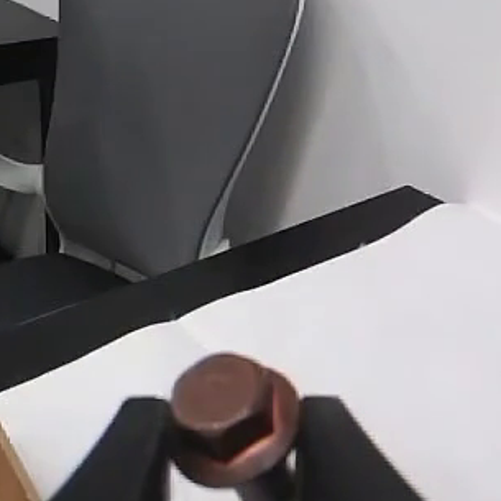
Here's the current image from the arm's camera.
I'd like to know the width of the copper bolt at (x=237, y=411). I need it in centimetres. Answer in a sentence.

The copper bolt at (x=237, y=411) has a width of 1.7 cm.

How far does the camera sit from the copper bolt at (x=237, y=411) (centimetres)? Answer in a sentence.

Seen from the camera, the copper bolt at (x=237, y=411) lies at a depth of 10.8 cm.

